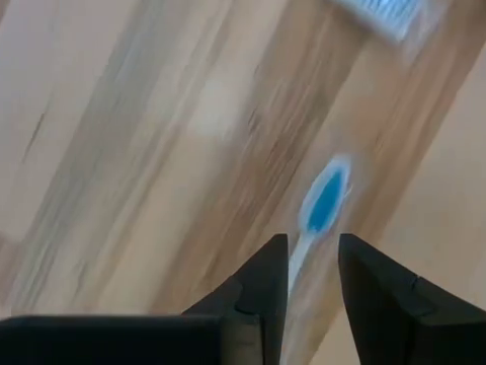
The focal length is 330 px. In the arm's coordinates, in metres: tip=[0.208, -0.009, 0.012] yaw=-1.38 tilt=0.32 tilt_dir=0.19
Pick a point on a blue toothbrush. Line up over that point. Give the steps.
Blue toothbrush: at (324, 201)
Going straight down, the gripper lands at: (313, 230)
Gap right in the image ~ 0.004 m
Gap up in the image ~ 0.012 m
Image right, in the arm's axes = (cos(yaw), sin(yaw)) = (cos(-1.38), sin(-1.38)) = (0.190, -0.982)
Image up, in the arm's axes = (-sin(yaw), cos(yaw)) = (0.982, 0.190)
Move = gap right * image right + gap up * image up = 0.004 * (0.190, -0.982) + 0.012 * (0.982, 0.190) = (0.013, -0.002) m
Target = tip + move = (0.208, -0.009) + (0.013, -0.002) = (0.221, -0.011) m
Distance to move = sqrt(0.013**2 + (-0.002)**2) = 0.013 m
Lined up already (within 0.02 m)? 0.013 < 0.02, so yes
